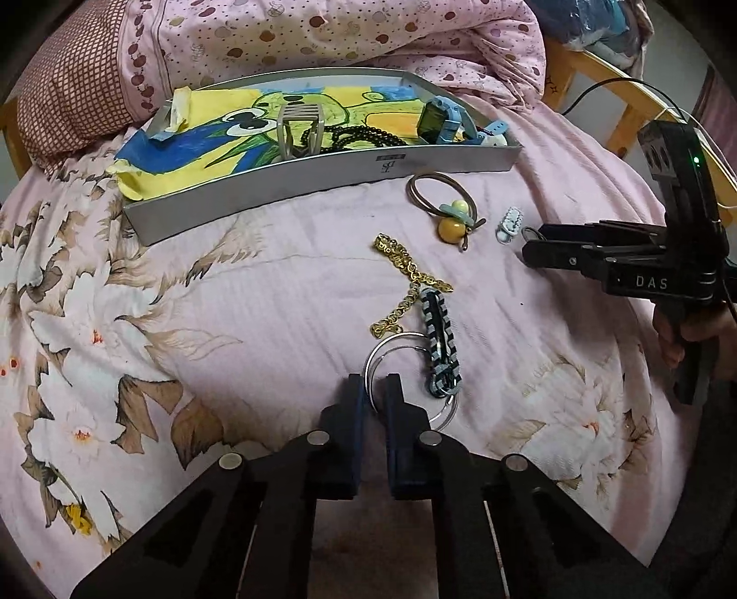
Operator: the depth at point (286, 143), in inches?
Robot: 6.0 inches
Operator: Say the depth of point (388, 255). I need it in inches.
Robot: 6.2 inches
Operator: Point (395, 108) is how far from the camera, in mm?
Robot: 286 millimetres
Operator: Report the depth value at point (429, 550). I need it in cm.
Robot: 8.0 centimetres
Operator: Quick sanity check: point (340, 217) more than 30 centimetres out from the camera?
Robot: no
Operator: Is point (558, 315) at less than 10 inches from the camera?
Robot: yes
